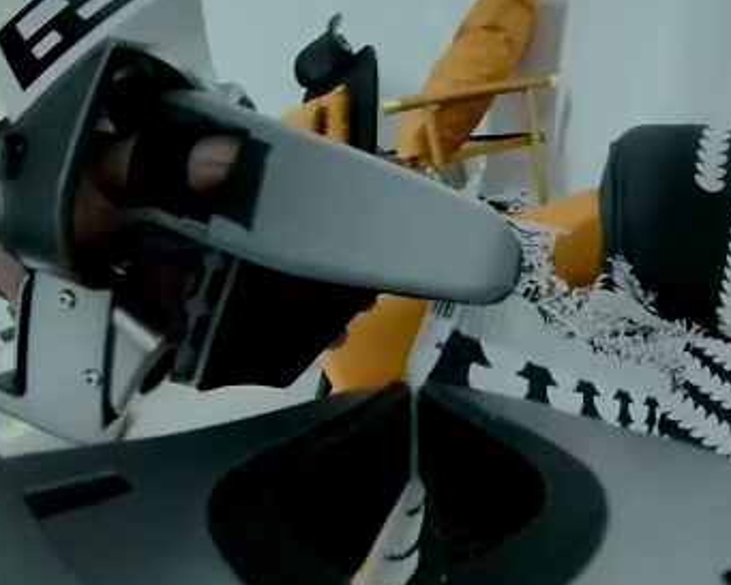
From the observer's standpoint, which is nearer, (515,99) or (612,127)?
(612,127)

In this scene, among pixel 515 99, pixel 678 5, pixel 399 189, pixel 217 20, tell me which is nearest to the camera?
pixel 399 189

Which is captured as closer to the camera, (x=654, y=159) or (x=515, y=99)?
(x=654, y=159)

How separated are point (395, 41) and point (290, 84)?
43.0 centimetres

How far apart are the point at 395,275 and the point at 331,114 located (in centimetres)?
81.1

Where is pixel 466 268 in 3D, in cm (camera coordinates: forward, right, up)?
(9.6, 3.1, 0.7)

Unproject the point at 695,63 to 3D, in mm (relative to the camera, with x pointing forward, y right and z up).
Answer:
(241, 464, 308)

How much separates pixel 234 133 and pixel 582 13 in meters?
0.709

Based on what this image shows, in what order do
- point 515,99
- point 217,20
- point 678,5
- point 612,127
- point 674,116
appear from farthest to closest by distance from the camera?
1. point 217,20
2. point 515,99
3. point 612,127
4. point 674,116
5. point 678,5

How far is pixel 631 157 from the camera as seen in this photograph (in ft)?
1.299

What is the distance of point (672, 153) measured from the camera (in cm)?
31.9

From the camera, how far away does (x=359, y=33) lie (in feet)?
3.167

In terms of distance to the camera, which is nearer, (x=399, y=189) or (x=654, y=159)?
(x=399, y=189)

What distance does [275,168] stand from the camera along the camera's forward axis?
0.291 ft

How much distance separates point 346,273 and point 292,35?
1294 millimetres

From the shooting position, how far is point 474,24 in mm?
453

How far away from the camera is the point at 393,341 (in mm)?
514

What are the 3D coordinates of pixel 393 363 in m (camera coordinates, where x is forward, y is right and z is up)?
(0.530, 0.043, -0.115)

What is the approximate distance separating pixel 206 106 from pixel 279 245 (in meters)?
0.048

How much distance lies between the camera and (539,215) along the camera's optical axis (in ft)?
1.651

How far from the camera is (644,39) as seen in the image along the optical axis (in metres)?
0.300

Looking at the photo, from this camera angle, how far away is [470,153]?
568mm

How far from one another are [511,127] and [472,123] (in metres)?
0.244
